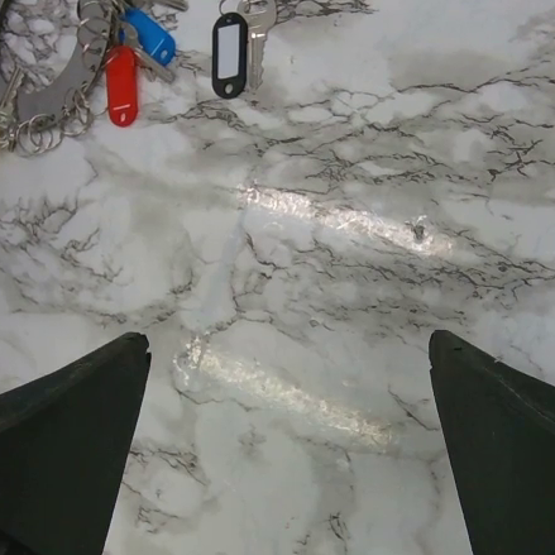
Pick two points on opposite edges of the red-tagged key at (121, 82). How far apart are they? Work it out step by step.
True size ≈ 4.8 cm
Endpoints: (121, 46), (121, 125)
Apparent size = 125 - 46 = 79 px
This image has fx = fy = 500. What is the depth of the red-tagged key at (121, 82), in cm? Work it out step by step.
Distance from the camera = focal length × true size / apparent size = 500 × 4.8 / 79 = 30.4 cm
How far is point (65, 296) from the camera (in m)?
0.32
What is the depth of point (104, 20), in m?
0.31
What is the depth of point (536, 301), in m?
0.22
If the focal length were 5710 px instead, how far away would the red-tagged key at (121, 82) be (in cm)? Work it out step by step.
Distance from the camera = focal length × true size / apparent size = 5710 × 4.8 / 79 = 346.9 cm
